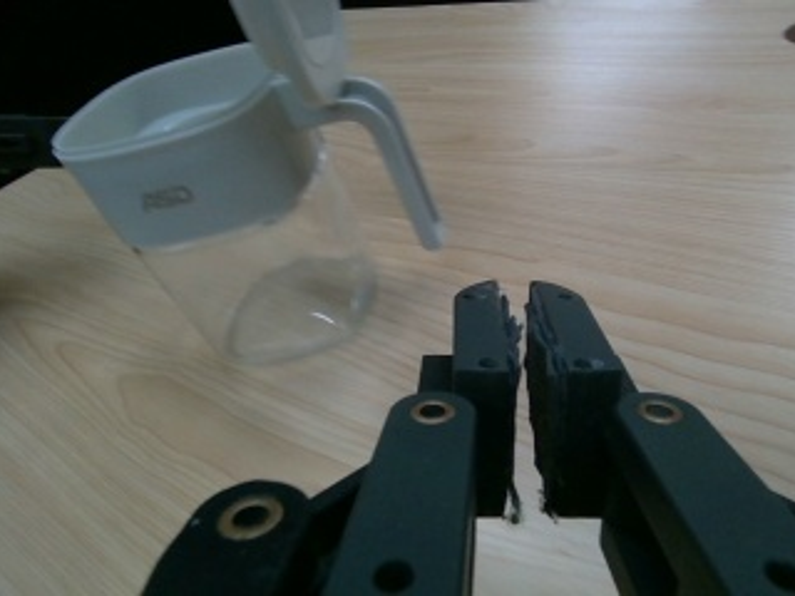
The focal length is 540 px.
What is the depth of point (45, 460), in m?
0.213
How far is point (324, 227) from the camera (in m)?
0.210
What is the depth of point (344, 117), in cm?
18.0
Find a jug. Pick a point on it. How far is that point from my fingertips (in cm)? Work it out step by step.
Where the fingertips would meet: pixel (513, 329), depth ≈ 11.2 cm
Jug: pixel (195, 160), depth ≈ 16.2 cm
Forward = object depth - fingertip depth = 16.2 - 11.2 = 5.0 cm
Right of the fingertips ≈ -9.2 cm
Down from the fingertips ≈ -4.8 cm
Distance = sqrt(forward^2 + right^2 + down^2) = sqrt(5.0^2 + (-9.2)^2 + (-4.8)^2) = 11.5 cm
